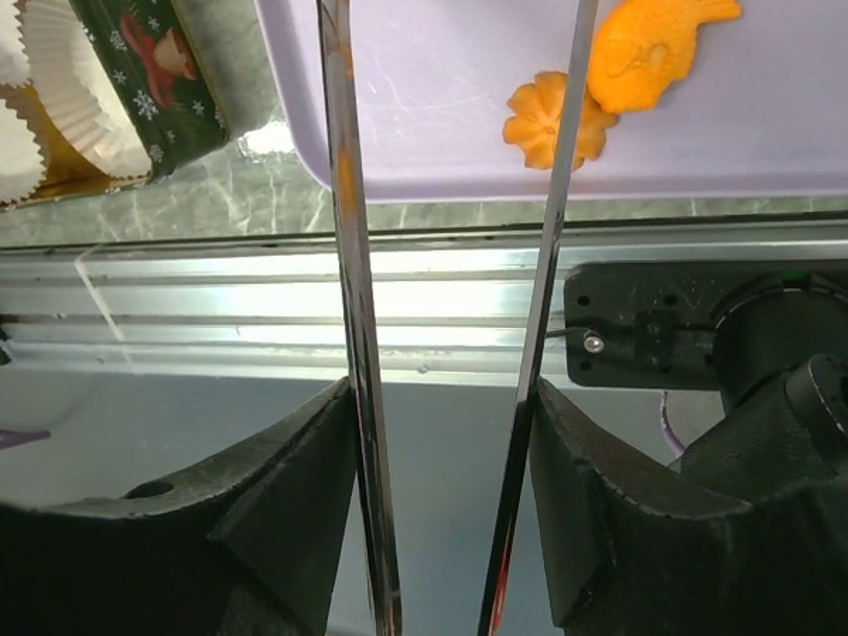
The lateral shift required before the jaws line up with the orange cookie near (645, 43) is 2.8 in right.
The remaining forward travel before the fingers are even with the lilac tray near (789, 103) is 4.8 in.
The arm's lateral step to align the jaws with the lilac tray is 5.2 in right.
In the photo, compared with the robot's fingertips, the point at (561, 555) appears lower.
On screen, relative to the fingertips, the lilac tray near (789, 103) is higher.
